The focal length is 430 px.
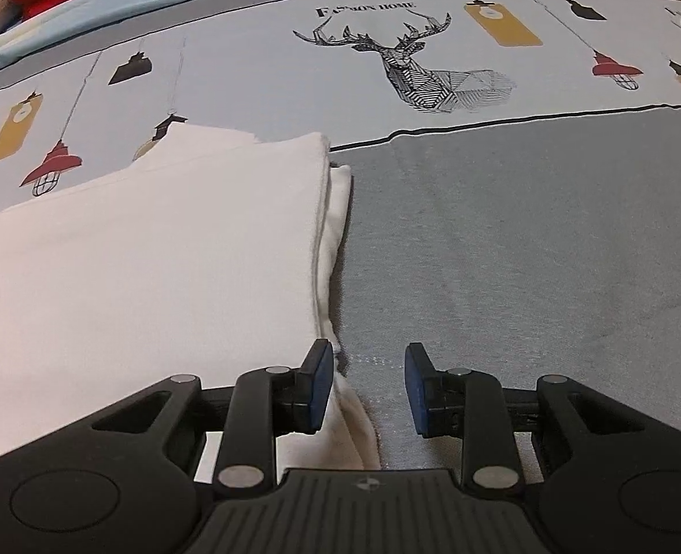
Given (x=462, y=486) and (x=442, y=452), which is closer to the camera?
(x=462, y=486)

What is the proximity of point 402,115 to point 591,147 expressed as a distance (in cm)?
16.4

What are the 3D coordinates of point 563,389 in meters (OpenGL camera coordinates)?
(0.047, -0.025, -0.082)

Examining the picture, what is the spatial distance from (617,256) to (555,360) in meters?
0.10

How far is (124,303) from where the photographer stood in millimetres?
251

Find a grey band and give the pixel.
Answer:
(577,239)

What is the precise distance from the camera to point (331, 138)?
1.073ft

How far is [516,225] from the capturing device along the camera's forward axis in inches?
10.68

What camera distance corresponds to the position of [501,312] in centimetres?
23.9

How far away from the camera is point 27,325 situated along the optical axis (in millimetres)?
246

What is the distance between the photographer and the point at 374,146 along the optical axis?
319 mm

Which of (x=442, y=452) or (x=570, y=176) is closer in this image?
(x=442, y=452)

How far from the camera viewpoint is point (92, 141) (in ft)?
1.18

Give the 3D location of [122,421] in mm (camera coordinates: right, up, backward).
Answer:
(-44, -29, -77)

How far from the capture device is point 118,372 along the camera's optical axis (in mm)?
226

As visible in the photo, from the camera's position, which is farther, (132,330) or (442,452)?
(132,330)

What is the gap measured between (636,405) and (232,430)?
230 mm

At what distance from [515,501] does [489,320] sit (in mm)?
193
